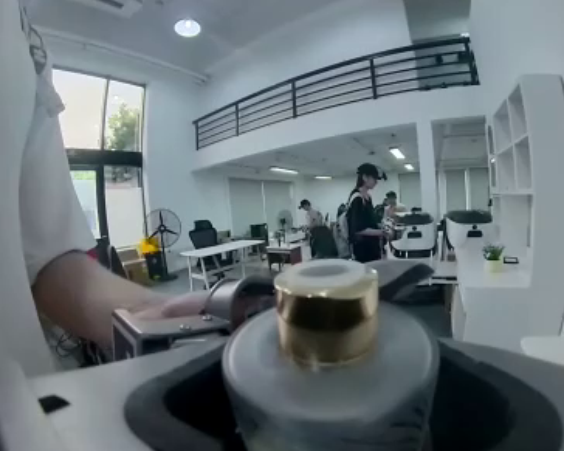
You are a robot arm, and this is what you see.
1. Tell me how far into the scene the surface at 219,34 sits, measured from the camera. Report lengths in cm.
about 412.5 cm
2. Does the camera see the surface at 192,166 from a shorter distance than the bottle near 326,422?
no
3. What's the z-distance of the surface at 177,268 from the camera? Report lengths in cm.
about 519.5 cm
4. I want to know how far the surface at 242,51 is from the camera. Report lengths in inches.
about 181.4 in
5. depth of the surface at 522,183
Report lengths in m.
about 0.878 m
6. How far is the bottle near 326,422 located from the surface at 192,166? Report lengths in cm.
about 613.9 cm
